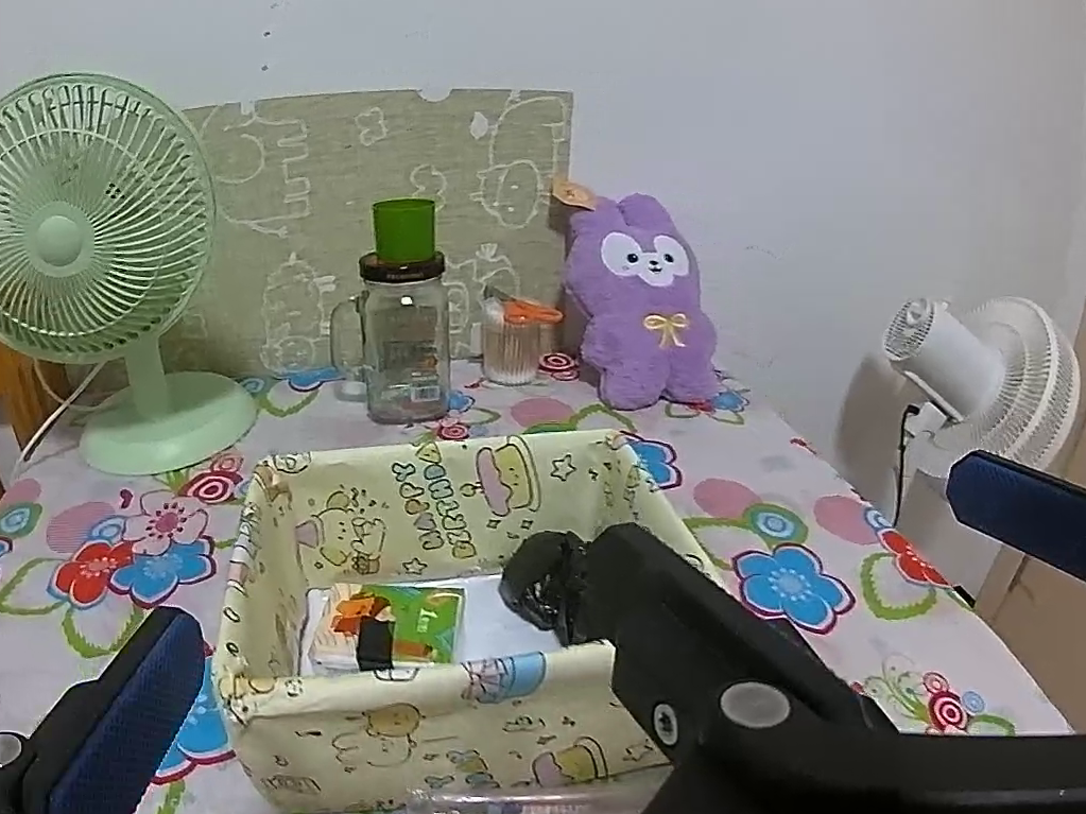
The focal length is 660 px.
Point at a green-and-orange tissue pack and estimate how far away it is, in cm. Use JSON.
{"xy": [402, 623], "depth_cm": 31.1}
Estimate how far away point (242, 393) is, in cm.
58.9
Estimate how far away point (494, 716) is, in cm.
22.1
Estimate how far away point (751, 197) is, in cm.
67.1
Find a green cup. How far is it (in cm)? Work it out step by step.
Pixel: (406, 231)
Edges: (403, 198), (405, 264)
Span in pixels = √((405 - 403)² + (264 - 198)²) = 66 px
Actual span ≈ 5.3 cm
Depth = focal length × actual span / span in pixels = 660 × 5.3 / 66 = 53.0 cm
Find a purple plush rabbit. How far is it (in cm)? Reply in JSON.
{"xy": [647, 302], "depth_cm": 57.4}
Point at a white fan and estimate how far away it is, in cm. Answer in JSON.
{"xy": [981, 377], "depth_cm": 60.9}
